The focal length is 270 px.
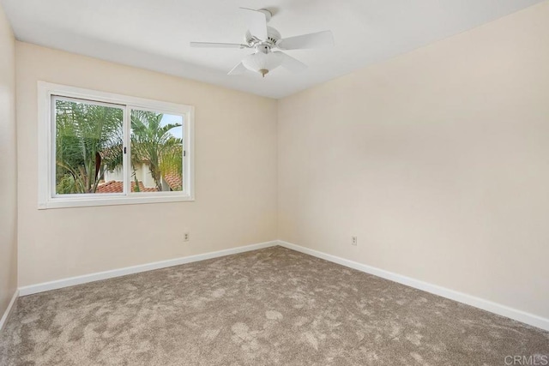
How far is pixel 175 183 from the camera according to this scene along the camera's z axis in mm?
3734

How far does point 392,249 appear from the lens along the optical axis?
10.1 ft

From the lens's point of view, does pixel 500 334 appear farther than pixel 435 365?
Yes

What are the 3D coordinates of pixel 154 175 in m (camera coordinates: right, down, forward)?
(-1.57, -0.10, 3.57)

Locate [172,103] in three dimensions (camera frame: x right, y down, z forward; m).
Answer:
(-1.34, -1.05, 3.59)

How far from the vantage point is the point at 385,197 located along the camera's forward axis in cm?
315

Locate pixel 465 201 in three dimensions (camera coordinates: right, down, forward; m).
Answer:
(1.76, 0.17, 2.50)

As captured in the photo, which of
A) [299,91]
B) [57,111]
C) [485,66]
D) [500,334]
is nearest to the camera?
[500,334]

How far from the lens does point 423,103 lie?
2.79 meters

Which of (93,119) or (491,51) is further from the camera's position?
(93,119)

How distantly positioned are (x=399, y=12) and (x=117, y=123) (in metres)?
3.17

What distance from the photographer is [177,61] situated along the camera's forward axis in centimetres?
312

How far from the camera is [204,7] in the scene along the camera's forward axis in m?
2.14

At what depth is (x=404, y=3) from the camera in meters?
2.09

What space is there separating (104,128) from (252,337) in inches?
111

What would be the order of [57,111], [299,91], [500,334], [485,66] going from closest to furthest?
[500,334] < [485,66] < [57,111] < [299,91]

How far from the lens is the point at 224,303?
250 cm

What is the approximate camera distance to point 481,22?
2344mm

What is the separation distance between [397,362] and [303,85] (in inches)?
134

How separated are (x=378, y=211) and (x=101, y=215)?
3208 mm

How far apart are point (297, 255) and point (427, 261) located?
181 centimetres

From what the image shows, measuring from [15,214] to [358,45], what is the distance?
3.72m

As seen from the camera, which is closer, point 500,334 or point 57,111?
point 500,334
